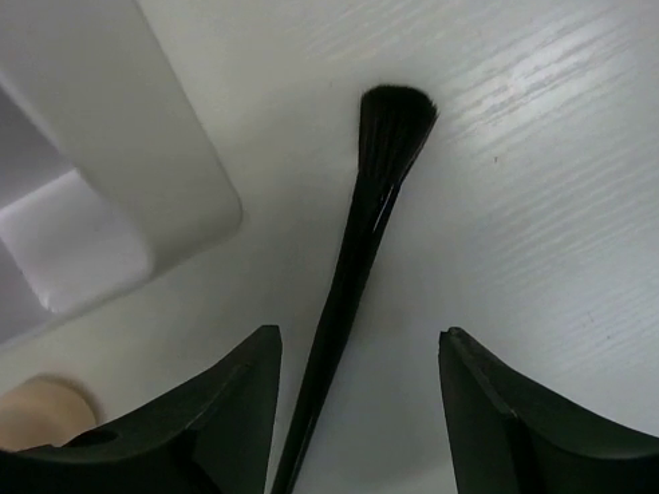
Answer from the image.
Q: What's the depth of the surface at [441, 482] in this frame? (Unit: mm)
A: 203 mm
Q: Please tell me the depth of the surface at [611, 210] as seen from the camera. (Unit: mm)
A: 173 mm
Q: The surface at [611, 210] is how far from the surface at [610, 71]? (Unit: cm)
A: 4.6 cm
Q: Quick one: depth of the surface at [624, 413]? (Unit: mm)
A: 186 mm
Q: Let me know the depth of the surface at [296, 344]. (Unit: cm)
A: 20.0 cm
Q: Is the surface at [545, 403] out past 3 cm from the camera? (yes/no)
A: yes
